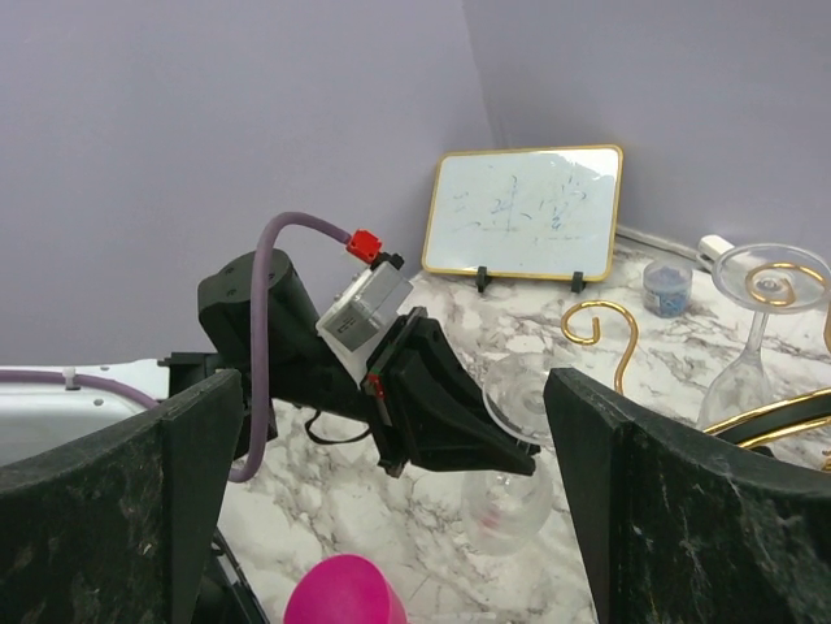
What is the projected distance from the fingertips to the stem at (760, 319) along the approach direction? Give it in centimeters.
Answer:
13.7cm
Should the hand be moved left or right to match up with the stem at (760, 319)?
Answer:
Right
